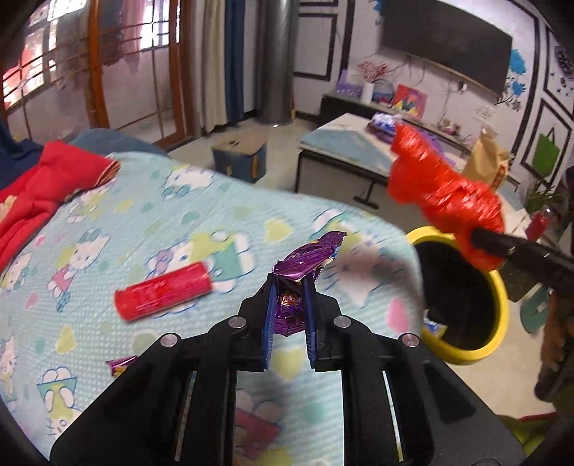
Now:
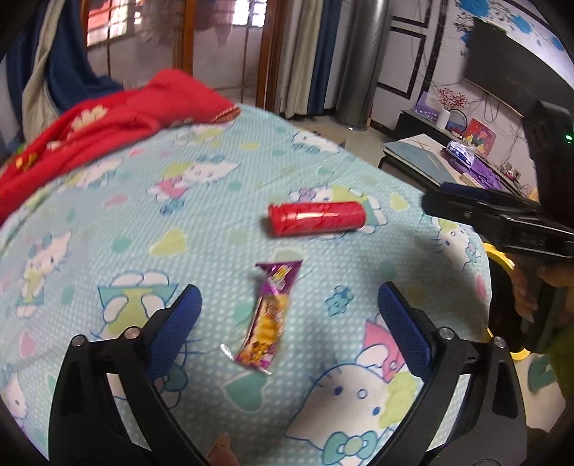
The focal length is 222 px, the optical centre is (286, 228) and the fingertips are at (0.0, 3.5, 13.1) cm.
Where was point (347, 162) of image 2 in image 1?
[218, 194]
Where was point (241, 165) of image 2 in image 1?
[112, 235]
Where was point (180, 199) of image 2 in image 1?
[67, 291]
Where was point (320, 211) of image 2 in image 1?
[155, 290]
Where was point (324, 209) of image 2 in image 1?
[159, 286]
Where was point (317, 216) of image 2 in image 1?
[152, 297]
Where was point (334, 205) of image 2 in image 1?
[173, 276]
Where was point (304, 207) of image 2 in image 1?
[140, 290]
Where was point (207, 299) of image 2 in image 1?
[94, 388]
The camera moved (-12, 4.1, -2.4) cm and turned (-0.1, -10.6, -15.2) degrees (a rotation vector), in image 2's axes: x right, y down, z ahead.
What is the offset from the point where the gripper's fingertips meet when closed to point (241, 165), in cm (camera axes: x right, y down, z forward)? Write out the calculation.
Same point in image 1: (112, 235)
Lens distortion: too large to triangulate
Depth ≈ 28.9 cm
Right of the camera ≈ -6.1 cm
Down from the camera ≈ -8.7 cm
Offset = (right, down, depth) − fingertips = (-6.1, -8.7, 28.9) − (0.0, 3.5, 13.1) = (-6.1, -12.2, 15.8) cm
Is that point where the fingertips would close? no
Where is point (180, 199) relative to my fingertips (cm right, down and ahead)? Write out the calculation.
Same point in image 1: (67, 291)
Lens distortion: too large to triangulate
Depth ≈ 22.5 cm
Right of the camera ≈ -11.8 cm
Down from the camera ≈ -3.2 cm
Offset = (right, down, depth) − fingertips = (-11.8, -3.2, 22.5) − (0.0, 3.5, 13.1) = (-11.8, -6.7, 9.4) cm
Is that point where the fingertips would close? no
